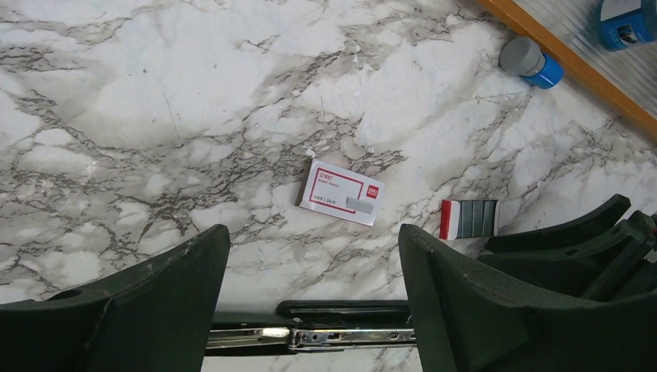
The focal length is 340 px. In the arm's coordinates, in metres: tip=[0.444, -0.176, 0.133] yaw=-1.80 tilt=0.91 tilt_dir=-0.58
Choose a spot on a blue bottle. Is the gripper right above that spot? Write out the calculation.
Blue bottle: pixel (626, 26)
Spot straight below the gripper: (259, 209)
Error right in the picture: about 0.372 m
Error up in the picture: about 0.183 m
Picture right, in the arm's axes = (cos(yaw), sin(yaw)) = (cos(-1.80), sin(-1.80)) = (-0.227, -0.974)
Picture up, in the arm's axes = (-sin(yaw), cos(yaw)) = (0.974, -0.227)
Move = error right * picture right + error up * picture up = 0.372 * (-0.227, -0.974) + 0.183 * (0.974, -0.227) = (0.094, -0.404) m
Target = tip + move = (0.444, -0.176) + (0.094, -0.404) = (0.538, -0.580) m
Length of the move = sqrt(0.094^2 + (-0.404)^2) = 0.415 m
Lined up (within 0.02 m)? 0.415 >= 0.02, so no
